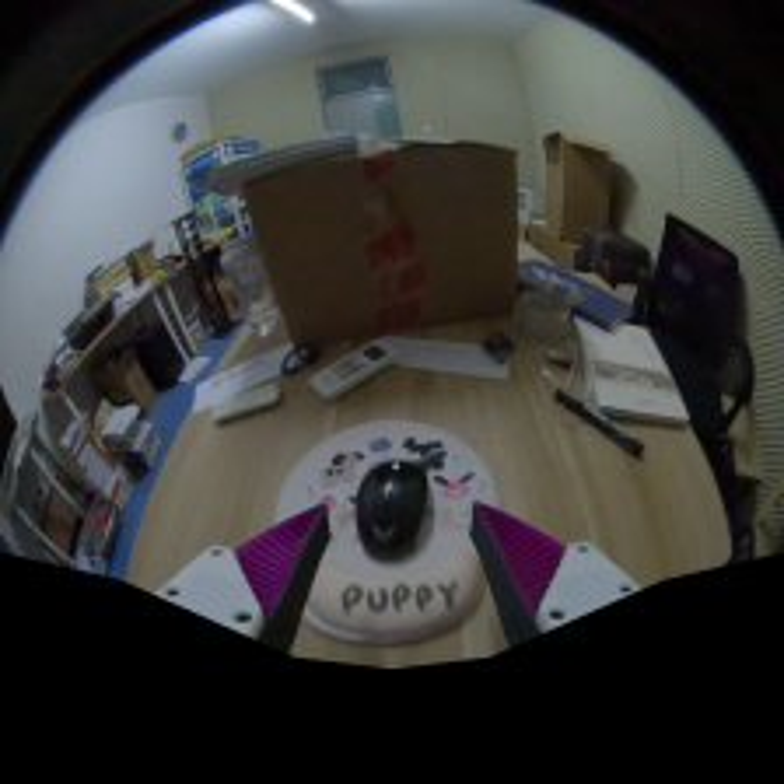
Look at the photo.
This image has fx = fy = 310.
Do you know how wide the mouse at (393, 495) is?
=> 5.9 centimeters
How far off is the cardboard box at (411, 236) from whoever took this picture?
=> 41.6 centimeters
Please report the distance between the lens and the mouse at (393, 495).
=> 25.9 centimeters
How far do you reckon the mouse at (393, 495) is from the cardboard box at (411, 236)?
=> 36.0 centimeters
